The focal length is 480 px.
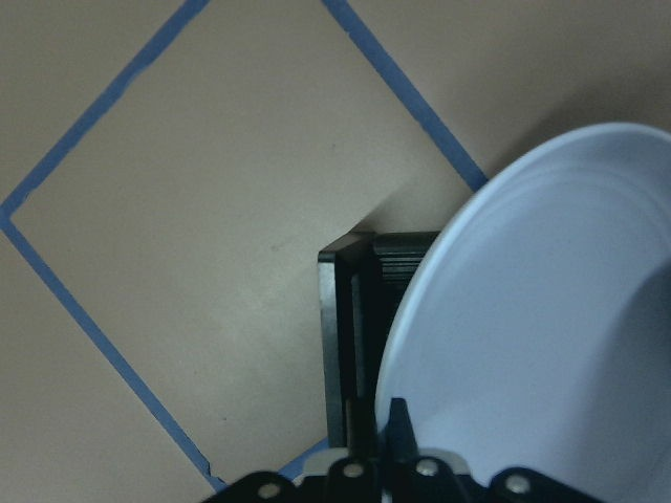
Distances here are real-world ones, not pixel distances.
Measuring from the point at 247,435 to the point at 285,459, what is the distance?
0.093ft

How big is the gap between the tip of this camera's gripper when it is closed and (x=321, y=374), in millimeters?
137

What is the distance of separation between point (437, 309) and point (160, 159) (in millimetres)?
197

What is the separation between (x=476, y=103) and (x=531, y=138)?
33 millimetres

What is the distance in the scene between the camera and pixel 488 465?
0.20 meters

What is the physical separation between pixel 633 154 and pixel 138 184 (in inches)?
10.29

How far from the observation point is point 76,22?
0.944 ft

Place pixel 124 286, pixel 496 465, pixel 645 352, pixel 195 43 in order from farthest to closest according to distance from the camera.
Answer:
pixel 124 286 → pixel 195 43 → pixel 645 352 → pixel 496 465

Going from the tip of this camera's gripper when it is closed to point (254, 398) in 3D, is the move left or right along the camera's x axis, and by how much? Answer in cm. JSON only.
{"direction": "left", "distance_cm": 6.6}

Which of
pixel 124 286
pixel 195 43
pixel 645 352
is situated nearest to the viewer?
pixel 645 352

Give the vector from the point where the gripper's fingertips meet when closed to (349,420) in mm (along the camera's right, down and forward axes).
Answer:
(-9, -8, -16)

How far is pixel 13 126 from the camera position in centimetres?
30.7

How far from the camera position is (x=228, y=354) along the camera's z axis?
0.997ft

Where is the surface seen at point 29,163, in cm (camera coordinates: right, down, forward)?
(-19.8, -5.5, 30.9)

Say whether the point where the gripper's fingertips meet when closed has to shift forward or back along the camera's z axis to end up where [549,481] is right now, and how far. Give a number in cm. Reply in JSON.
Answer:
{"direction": "back", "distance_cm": 5.4}

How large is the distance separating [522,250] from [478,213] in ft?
0.11

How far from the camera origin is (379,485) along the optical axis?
10.8 centimetres

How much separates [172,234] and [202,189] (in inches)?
1.38

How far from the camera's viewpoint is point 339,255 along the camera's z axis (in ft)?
0.59

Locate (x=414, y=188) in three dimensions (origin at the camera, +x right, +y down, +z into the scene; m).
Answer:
(0.041, -0.034, 0.265)

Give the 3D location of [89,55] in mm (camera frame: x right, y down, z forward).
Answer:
(-150, -117, 289)

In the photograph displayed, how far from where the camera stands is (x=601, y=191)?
0.20 m

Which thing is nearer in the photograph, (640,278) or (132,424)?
(640,278)

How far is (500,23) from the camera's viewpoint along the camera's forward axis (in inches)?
9.60

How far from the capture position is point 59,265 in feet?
1.04

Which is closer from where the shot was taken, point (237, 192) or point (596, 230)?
point (596, 230)

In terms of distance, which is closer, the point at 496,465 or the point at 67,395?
the point at 496,465
